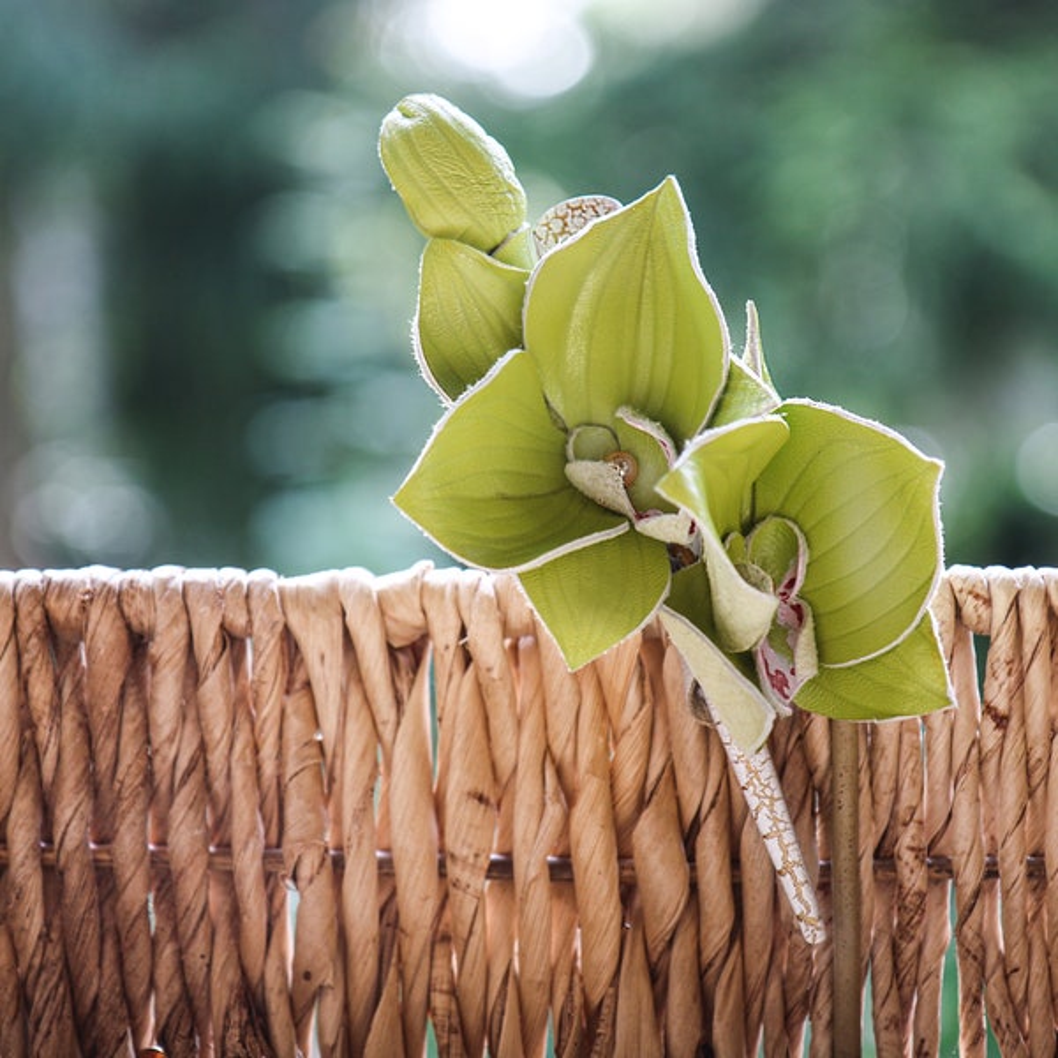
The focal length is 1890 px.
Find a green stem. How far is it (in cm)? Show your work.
Pixel: (845, 889)
Endpoints: (841, 720), (849, 1055)
Size in pixels = sqrt((849 - 841)^2 + (1055 - 720)^2) = 335 px
True size: about 6.6 cm
Depth = focal length * true size / size in pixels = 1890 * 6.6 / 335 = 37.2 cm
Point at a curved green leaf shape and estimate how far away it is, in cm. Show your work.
Pixel: (857, 524)
Endpoints: (822, 404), (886, 648)
Size in pixels = sqrt((886 - 822)^2 + (648 - 404)^2) = 252 px
True size: about 4.6 cm
Depth = focal length * true size / size in pixels = 1890 * 4.6 / 252 = 34.5 cm
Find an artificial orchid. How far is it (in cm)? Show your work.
Pixel: (656, 462)
Endpoints: (381, 138), (875, 716)
Size in pixels = sqrt((875 - 381)^2 + (716 - 138)^2) = 760 px
True size: about 14.0 cm
Depth = focal length * true size / size in pixels = 1890 * 14.0 / 760 = 34.8 cm
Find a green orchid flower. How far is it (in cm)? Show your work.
Pixel: (588, 429)
Endpoints: (538, 612), (669, 178)
Size in pixels = sqrt((669 - 538)^2 + (612 - 178)^2) = 453 px
True size: about 8.3 cm
Depth = focal length * true size / size in pixels = 1890 * 8.3 / 453 = 34.6 cm
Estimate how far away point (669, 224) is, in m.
0.341
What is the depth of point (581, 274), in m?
0.345
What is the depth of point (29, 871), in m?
0.405
